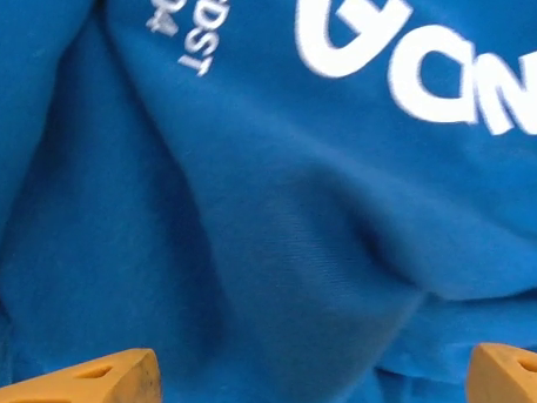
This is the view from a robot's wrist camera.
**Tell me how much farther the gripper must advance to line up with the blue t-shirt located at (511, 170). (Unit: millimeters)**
Roughly 54 millimeters.

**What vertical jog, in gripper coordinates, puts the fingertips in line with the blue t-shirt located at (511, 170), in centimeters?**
It's 2.2 centimeters up in the gripper's frame.

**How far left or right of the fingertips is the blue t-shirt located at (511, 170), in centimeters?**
Best guess: 5.7 centimeters right.

